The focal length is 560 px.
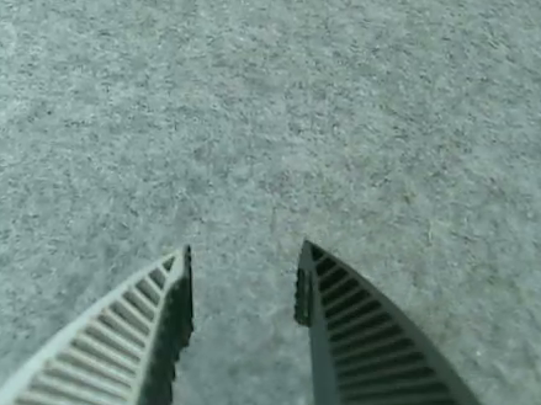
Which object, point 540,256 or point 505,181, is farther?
point 505,181

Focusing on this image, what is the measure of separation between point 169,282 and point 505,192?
20.9 centimetres

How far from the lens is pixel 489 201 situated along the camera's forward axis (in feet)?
0.881

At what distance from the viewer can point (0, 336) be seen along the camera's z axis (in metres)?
0.177

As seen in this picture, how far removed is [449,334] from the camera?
0.222 metres

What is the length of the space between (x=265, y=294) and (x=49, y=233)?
0.271 feet

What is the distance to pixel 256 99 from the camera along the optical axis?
26.5 cm

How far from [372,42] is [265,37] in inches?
2.53

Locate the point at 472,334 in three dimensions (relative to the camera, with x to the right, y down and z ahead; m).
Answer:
(0.078, 0.051, 0.225)

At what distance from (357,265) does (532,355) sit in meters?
0.075

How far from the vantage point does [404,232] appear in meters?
0.245

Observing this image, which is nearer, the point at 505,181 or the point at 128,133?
the point at 128,133

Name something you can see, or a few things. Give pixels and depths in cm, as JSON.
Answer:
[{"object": "grey carpet", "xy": [216, 59], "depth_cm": 27.3}]

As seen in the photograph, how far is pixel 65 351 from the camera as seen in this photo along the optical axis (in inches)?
3.62

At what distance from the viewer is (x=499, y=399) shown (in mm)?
213

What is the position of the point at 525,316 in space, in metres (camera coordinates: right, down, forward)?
(0.103, 0.046, 0.237)

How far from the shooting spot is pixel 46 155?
0.713 ft

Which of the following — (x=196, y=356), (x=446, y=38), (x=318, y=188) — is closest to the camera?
(x=196, y=356)
